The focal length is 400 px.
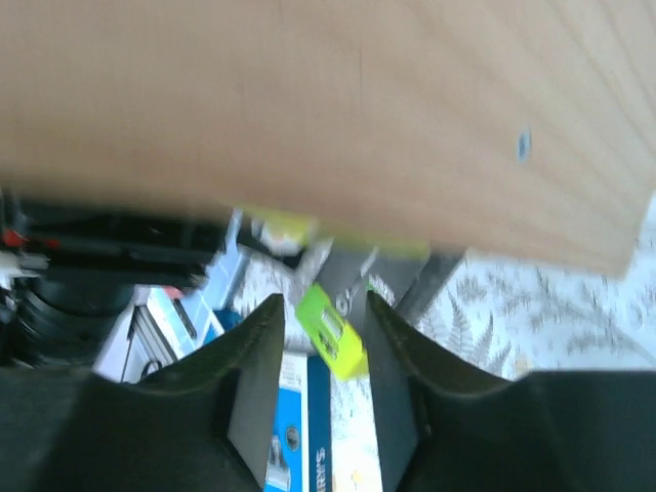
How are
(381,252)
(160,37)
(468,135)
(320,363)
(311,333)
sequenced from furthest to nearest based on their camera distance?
(320,363)
(311,333)
(381,252)
(468,135)
(160,37)

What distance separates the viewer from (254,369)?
0.292 ft

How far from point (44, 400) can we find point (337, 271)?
37.0 centimetres

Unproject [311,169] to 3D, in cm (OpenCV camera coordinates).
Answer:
(-0.4, -1.7, 8.3)

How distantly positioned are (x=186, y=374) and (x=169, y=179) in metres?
0.035

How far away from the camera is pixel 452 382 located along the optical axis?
0.069 m

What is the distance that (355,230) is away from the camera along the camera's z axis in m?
0.095

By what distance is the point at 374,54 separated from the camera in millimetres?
83

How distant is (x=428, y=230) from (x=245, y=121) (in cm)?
6.0

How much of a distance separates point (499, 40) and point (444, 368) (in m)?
0.087

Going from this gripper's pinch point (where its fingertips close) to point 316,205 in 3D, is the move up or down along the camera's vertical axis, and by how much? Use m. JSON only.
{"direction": "up", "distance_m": 0.029}

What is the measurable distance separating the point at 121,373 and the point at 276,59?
3.595 ft

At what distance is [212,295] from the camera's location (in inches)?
26.66

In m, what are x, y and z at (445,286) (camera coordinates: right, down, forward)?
(0.108, 0.033, 0.372)

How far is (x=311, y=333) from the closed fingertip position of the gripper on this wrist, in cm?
28.1

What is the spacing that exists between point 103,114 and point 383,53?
0.056 meters

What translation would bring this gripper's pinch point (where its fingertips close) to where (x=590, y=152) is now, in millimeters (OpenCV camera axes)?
(110, -60, 16)

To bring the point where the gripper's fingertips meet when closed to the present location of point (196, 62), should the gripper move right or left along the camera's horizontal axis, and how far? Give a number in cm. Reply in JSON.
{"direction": "left", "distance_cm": 2.0}

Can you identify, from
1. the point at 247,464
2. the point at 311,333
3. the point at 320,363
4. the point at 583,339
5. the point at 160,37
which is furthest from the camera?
the point at 320,363

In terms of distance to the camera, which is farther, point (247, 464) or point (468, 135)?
point (468, 135)

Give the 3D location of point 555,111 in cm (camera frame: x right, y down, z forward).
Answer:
(7.7, -4.8, 13.6)

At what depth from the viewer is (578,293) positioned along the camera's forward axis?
292 millimetres

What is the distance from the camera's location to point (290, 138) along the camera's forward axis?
78mm

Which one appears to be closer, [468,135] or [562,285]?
[468,135]

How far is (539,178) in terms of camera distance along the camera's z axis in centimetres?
14.3

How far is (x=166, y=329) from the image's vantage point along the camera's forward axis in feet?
2.693

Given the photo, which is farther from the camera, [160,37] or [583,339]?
[583,339]
